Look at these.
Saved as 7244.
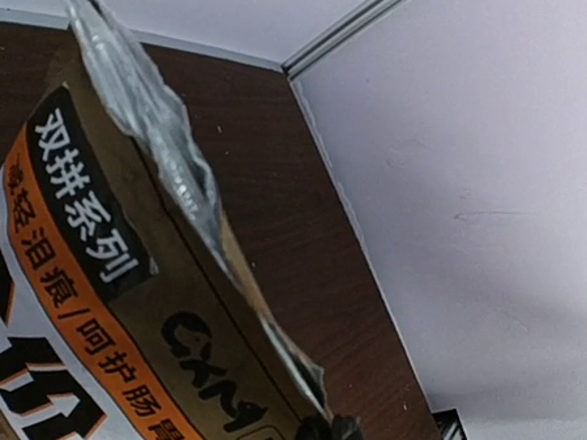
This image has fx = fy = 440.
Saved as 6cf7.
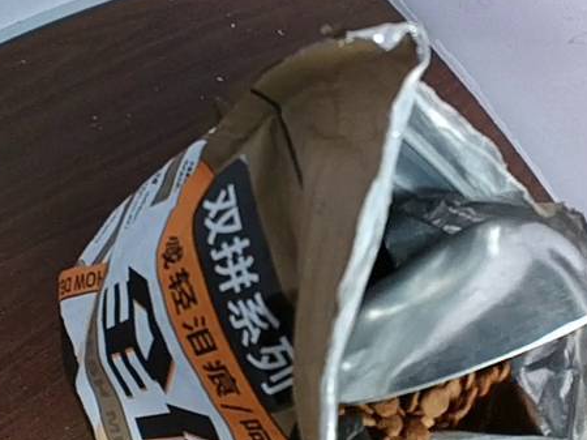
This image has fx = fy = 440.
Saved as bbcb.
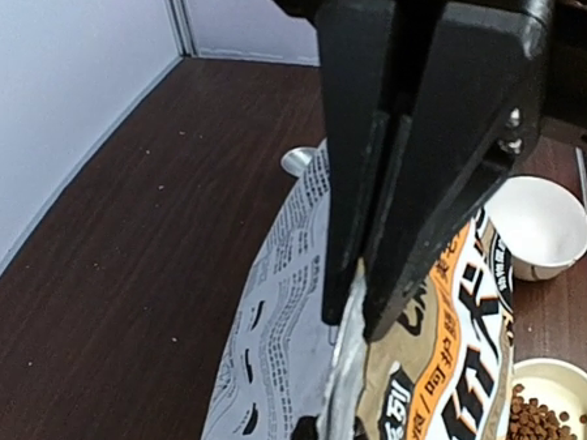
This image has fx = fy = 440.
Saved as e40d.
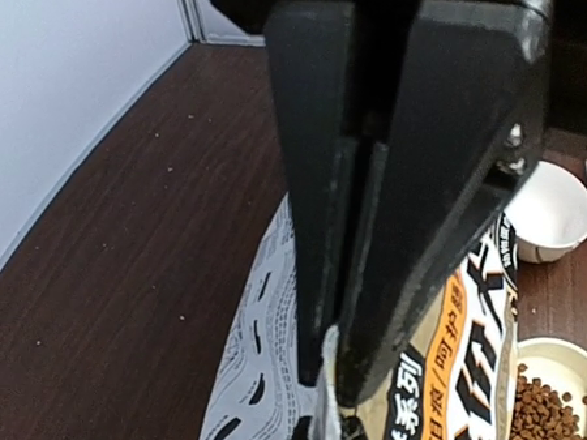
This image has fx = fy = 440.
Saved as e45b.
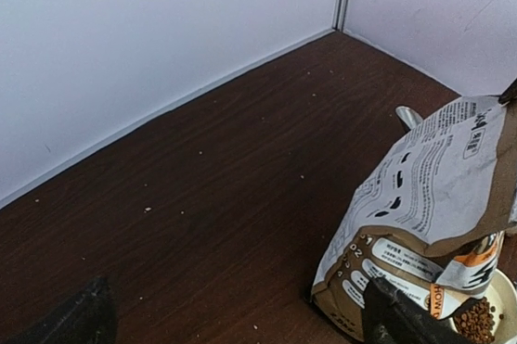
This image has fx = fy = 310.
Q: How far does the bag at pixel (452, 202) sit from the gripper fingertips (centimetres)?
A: 18 centimeters
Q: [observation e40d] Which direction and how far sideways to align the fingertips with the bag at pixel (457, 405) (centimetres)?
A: right 5 centimeters
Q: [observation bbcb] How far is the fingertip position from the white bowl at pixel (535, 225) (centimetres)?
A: 42 centimeters
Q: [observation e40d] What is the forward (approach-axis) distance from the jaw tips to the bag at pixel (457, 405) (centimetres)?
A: 4 centimeters
